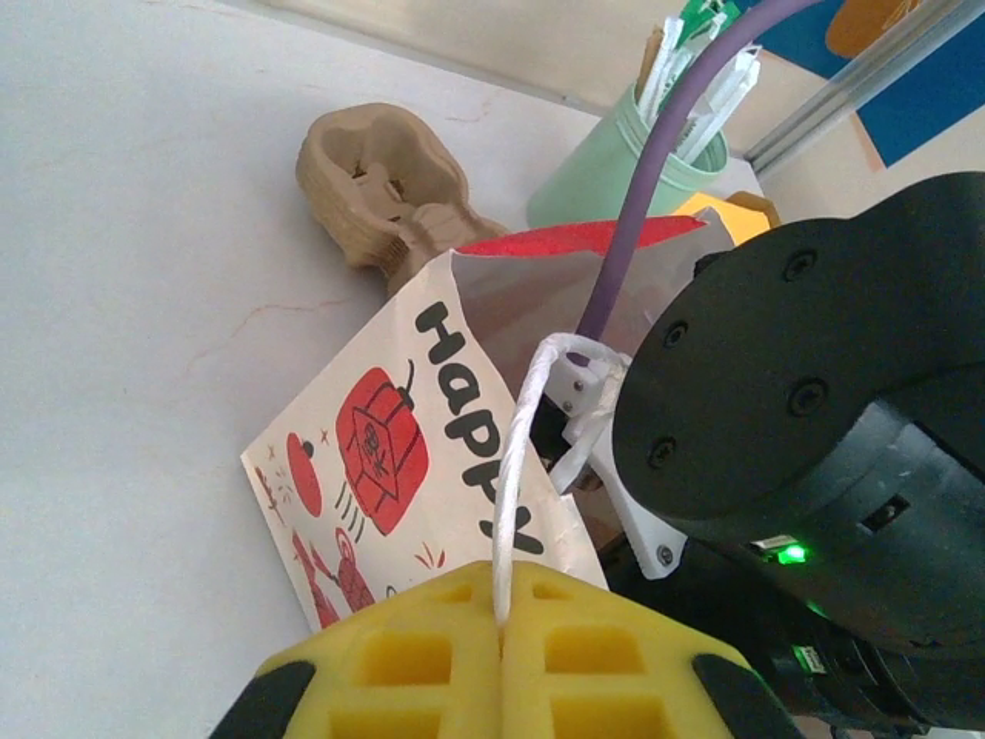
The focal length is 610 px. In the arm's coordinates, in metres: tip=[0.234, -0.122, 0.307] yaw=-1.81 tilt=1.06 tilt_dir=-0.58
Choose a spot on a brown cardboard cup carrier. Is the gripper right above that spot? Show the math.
Brown cardboard cup carrier: at (385, 185)
Where the gripper would land: (223, 677)
Gap right in the picture ≈ 0.042 m
Gap up in the picture ≈ 0.334 m
Picture right, in the arm's axes = (cos(yaw), sin(yaw)) = (cos(-1.81), sin(-1.81)) = (-0.237, -0.972)
Picture up, in the arm's axes = (-sin(yaw), cos(yaw)) = (0.972, -0.237)
Move = gap right * picture right + gap up * picture up = 0.042 * (-0.237, -0.972) + 0.334 * (0.972, -0.237) = (0.315, -0.120) m
Goal = tip + move = (0.234, -0.122) + (0.315, -0.120) = (0.549, -0.242) m
Distance to move = sqrt(0.315^2 + (-0.120)^2) = 0.337 m
Lined up (within 0.02 m)? 0.337 >= 0.02, so no
